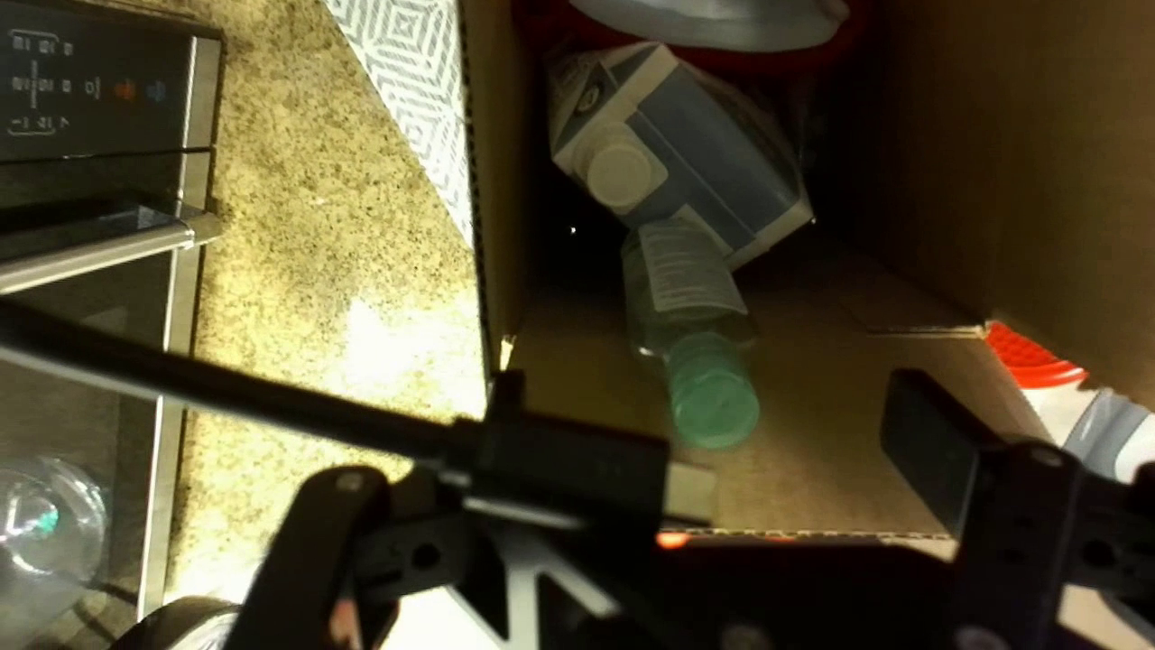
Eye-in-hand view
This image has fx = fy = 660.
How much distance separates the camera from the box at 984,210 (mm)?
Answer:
225
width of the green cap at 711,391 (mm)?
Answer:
21
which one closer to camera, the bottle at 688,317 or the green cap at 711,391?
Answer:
green cap
